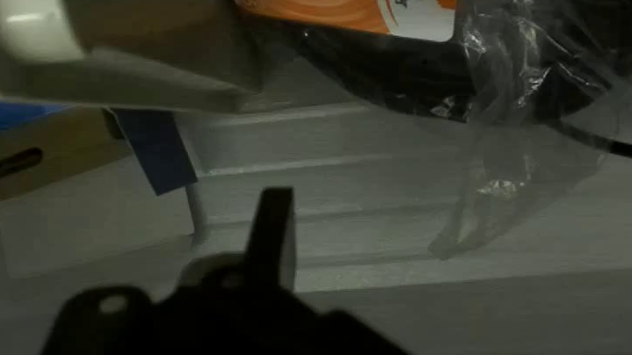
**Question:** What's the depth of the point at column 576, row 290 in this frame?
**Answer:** ~0.340 m

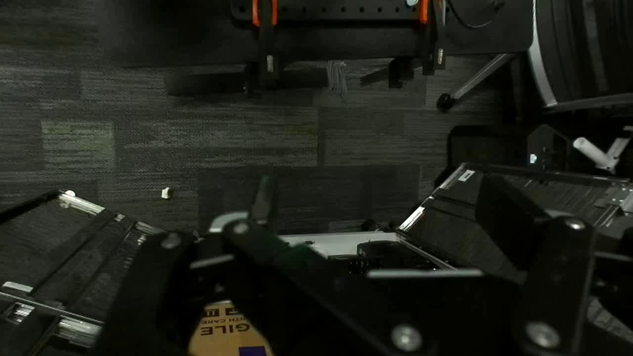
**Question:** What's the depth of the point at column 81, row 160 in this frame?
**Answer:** ~1.272 m

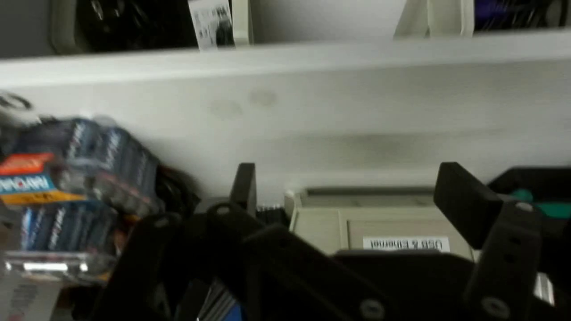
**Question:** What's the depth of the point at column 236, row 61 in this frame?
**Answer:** ~0.183 m

